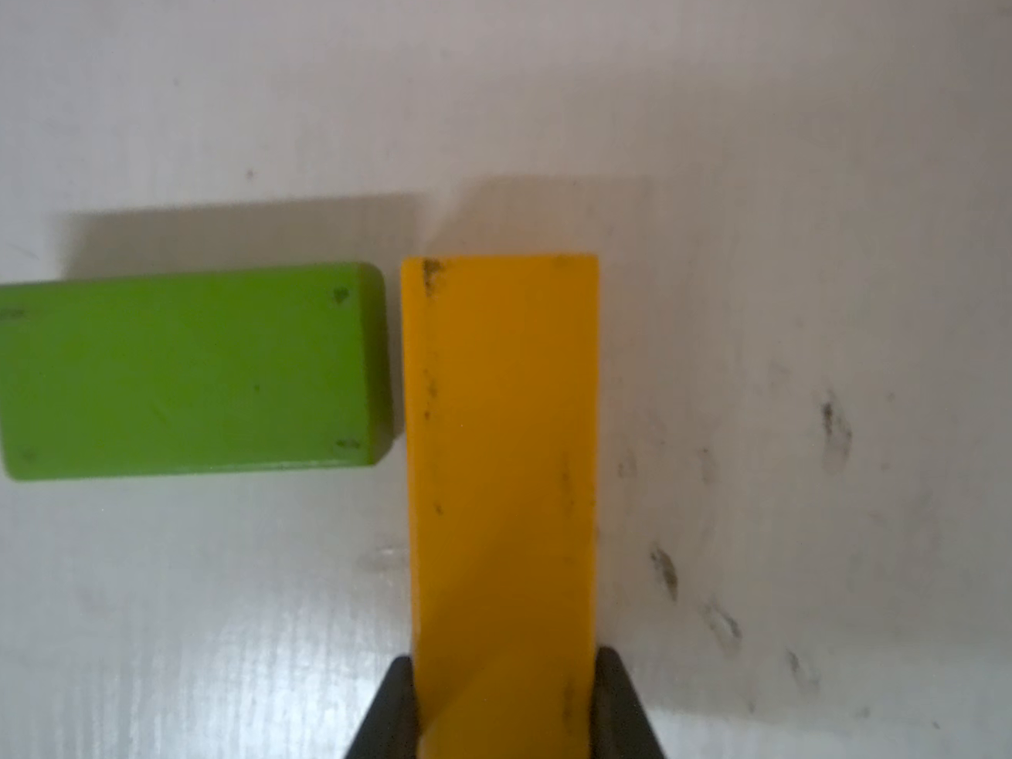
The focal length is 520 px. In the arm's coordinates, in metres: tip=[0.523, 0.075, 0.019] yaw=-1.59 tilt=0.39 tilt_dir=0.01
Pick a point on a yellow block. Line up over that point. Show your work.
Yellow block: at (518, 526)
Going straight down, the gripper lands at: (485, 691)
Offset right in the picture ≈ 0.005 m
Offset up in the picture ≈ 0.034 m
Picture right, in the arm's axes = (cos(yaw), sin(yaw)) = (cos(-1.59), sin(-1.59)) = (-0.019, -1.000)
Picture up, in the arm's axes = (-sin(yaw), cos(yaw)) = (1.000, -0.019)
Move = offset right * picture right + offset up * picture up = 0.005 * (-0.019, -1.000) + 0.034 * (1.000, -0.019) = (0.034, -0.006) m
Goal = tip + move = (0.523, 0.075) + (0.034, -0.006) = (0.557, 0.069) m
Length of the move = sqrt(0.034^2 + (-0.006)^2) = 0.035 m
Lined up before moving (within 0.02 m)? 0.035 >= 0.02, so no
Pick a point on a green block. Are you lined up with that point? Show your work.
Green block: at (189, 371)
Going straight down, the gripper lands at: (485, 691)
Offset right in the picture ≈ -0.043 m
Offset up in the picture ≈ 0.054 m
Picture right, in the arm's axes = (cos(yaw), sin(yaw)) = (cos(-1.59), sin(-1.59)) = (-0.019, -1.000)
Picture up, in the arm's axes = (-sin(yaw), cos(yaw)) = (1.000, -0.019)
Move = offset right * picture right + offset up * picture up = -0.043 * (-0.019, -1.000) + 0.054 * (1.000, -0.019) = (0.055, 0.042) m
Goal = tip + move = (0.523, 0.075) + (0.055, 0.042) = (0.578, 0.117) m
Length of the move = sqrt(0.055^2 + 0.042^2) = 0.069 m
Lined up (within 0.02 m)? 0.069 >= 0.02, so no
